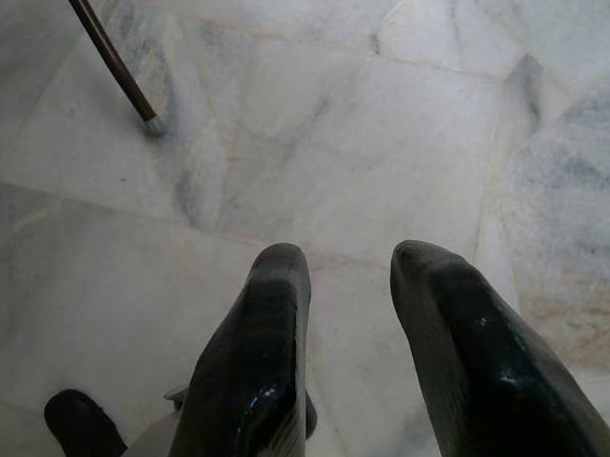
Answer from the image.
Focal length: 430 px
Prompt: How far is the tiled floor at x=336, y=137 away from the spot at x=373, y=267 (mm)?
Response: ~211 mm.

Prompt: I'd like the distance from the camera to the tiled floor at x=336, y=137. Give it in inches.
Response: ~26.1 in.

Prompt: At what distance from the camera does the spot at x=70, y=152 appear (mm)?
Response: ~674 mm.

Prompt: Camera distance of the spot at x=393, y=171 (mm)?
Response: ~657 mm.

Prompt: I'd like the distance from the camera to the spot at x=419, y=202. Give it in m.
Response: ~0.653 m.

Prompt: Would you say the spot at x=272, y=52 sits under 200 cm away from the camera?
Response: Yep.

